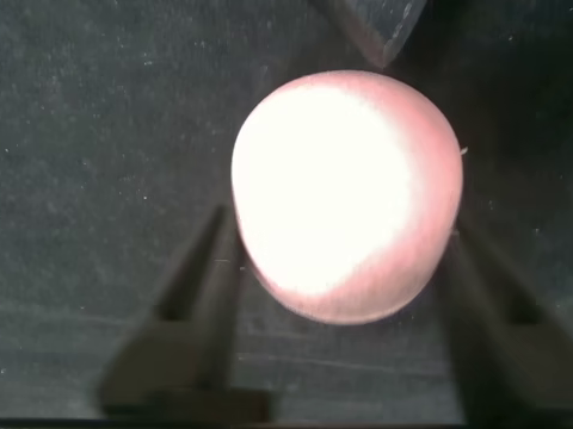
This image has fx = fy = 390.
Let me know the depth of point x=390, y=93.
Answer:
Roughly 9.4 cm
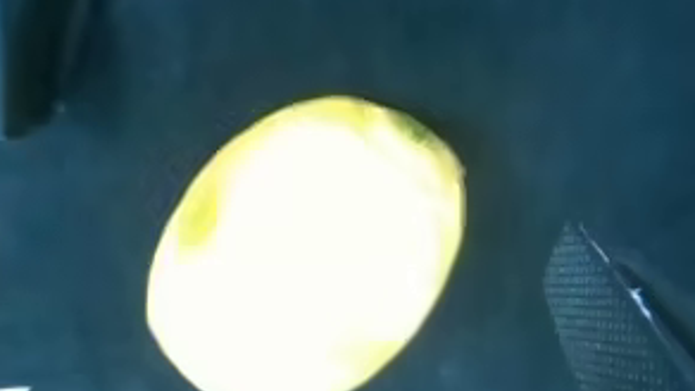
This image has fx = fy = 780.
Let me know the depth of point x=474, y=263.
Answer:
Roughly 21.7 cm
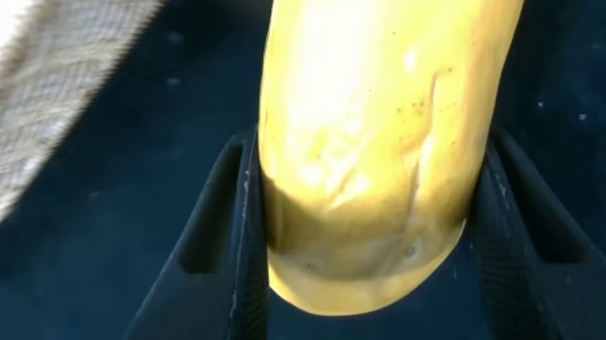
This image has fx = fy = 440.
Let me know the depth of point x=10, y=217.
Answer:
Roughly 22.3 cm
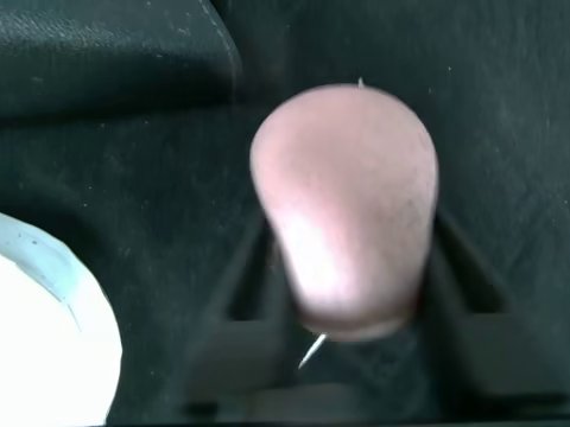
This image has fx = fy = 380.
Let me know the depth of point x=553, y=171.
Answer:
Roughly 19.7 cm
